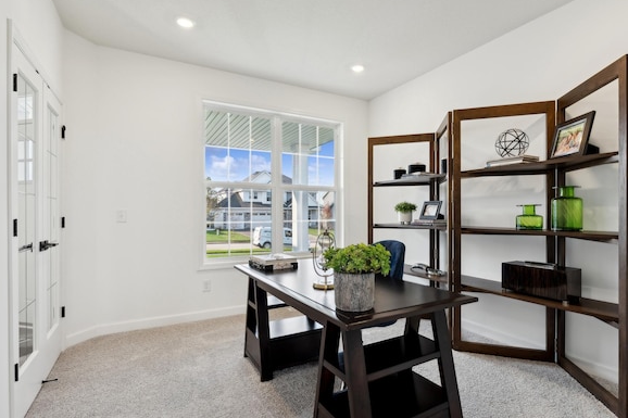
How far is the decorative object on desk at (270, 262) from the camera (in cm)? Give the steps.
Edges: (248, 262), (298, 262)
Real span: about 35.8 cm
Apparent span = 298 - 248 = 50 px
Focal length: about 350 px
Distance from the camera = focal length * real span / apparent span = 350 * 35.8 / 50 = 250.6 cm
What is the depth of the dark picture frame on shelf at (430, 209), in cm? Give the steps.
Edges: (420, 213), (440, 214)
Real span: about 21.0 cm
Apparent span = sqrt((440 - 420)^2 + (214 - 213)^2) = 20 px
Distance from the camera = focal length * real span / apparent span = 350 * 21.0 / 20 = 367.5 cm
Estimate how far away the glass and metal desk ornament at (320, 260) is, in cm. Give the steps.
Edges: (324, 229), (322, 290)
Real span: about 36.7 cm
Apparent span = sqrt((324 - 322)^2 + (290 - 229)^2) = 61 px
Distance from the camera = focal length * real span / apparent span = 350 * 36.7 / 61 = 210.6 cm
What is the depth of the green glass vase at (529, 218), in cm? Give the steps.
Edges: (515, 217), (543, 217)
Real span: about 21.1 cm
Apparent span = 543 - 515 = 28 px
Distance from the camera = focal length * real span / apparent span = 350 * 21.1 / 28 = 263.8 cm
